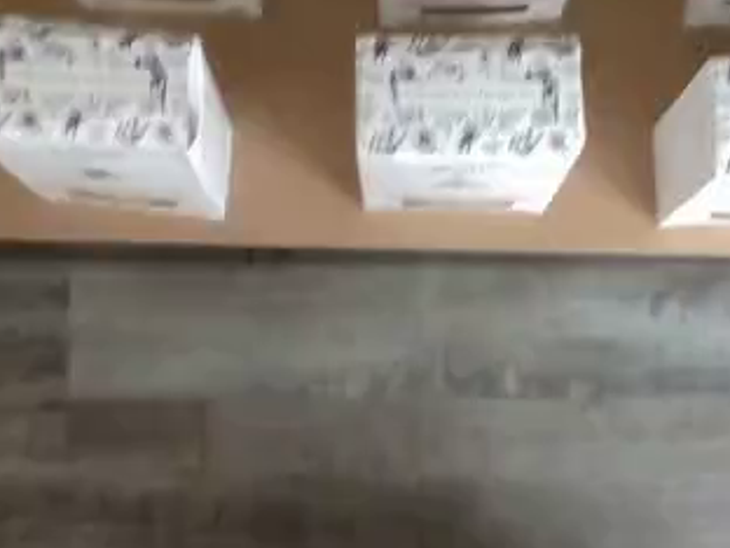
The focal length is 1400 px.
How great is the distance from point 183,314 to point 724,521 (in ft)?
1.345

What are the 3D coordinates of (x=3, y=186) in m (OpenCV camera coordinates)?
(-0.240, -0.058, 0.952)

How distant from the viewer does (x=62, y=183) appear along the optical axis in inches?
34.50

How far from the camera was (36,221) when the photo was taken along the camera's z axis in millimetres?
949

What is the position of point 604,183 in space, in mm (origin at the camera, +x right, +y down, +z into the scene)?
(159, -60, 935)

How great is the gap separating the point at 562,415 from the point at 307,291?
203mm

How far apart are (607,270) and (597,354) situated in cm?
6.1

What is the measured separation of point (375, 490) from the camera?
989mm

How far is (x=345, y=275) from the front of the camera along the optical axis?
1012 millimetres

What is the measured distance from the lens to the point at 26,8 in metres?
0.969

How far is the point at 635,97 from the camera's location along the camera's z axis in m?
0.941

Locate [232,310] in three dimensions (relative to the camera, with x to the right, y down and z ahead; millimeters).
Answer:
(-95, 26, 1011)

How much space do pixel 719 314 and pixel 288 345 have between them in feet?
1.010

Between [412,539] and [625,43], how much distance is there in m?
0.370

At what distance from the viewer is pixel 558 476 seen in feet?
3.233

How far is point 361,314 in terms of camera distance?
100.7 cm

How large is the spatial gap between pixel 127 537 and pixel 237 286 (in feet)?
0.632

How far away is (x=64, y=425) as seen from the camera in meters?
1.004
